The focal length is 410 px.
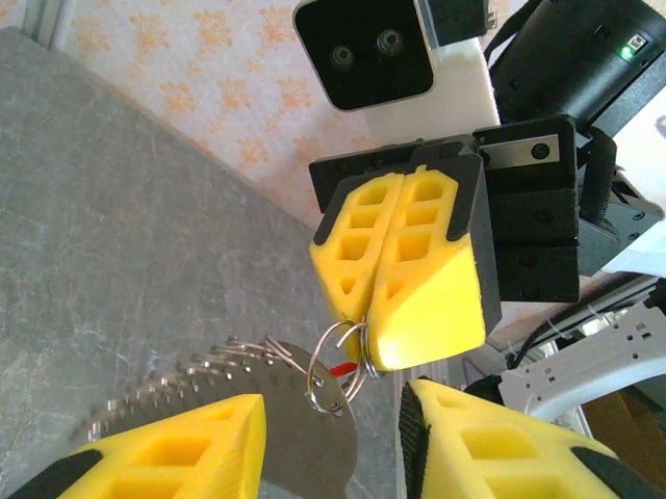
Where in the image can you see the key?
[337,369]

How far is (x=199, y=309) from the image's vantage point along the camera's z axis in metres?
0.475

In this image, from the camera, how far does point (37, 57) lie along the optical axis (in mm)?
551

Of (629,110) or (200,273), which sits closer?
(629,110)

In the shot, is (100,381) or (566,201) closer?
(566,201)

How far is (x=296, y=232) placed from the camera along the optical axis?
0.682 m

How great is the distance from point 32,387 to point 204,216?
0.970ft

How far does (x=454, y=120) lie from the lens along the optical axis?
15.5cm

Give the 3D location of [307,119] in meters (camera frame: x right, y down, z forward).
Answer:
(-0.032, -0.207, 0.642)

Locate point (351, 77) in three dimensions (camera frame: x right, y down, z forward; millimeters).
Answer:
(8, -63, 148)

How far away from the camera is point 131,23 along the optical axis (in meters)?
0.585

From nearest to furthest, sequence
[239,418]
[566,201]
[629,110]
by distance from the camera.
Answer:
[239,418]
[566,201]
[629,110]

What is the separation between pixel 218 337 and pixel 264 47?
41.1cm

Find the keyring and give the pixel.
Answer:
(317, 361)

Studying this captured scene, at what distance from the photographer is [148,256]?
474mm

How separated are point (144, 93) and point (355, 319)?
0.675 metres

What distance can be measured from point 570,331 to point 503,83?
79.0cm

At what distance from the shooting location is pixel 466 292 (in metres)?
0.110

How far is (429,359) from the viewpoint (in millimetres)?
111
